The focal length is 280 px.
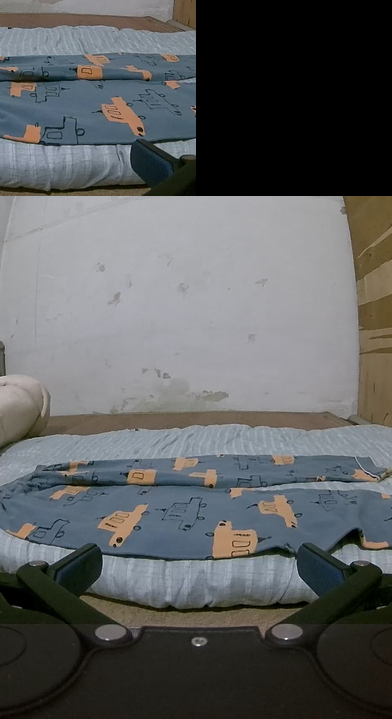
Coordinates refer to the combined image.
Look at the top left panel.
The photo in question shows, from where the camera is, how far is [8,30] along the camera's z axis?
80.9 cm

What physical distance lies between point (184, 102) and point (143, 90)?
0.062 meters

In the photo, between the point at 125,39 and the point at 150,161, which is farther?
the point at 125,39

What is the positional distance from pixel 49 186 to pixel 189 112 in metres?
0.183

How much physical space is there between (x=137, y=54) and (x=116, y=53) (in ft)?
0.192

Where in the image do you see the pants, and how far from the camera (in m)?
[78,103], 0.315 m

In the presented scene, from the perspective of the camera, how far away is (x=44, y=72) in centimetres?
38.7

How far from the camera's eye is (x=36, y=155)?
0.228 m

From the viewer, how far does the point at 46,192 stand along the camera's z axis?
0.238m

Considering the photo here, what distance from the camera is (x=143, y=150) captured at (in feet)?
0.428

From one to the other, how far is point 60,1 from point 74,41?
3.037ft

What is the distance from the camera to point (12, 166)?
0.727ft

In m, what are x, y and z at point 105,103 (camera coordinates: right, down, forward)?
(0.009, 0.007, 0.325)

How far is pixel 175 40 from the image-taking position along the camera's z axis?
0.811 metres

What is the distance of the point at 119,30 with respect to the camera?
870 mm

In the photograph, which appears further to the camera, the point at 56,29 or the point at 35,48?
the point at 56,29

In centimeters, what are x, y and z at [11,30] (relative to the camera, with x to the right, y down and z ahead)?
(-26.3, -20.8, 79.8)
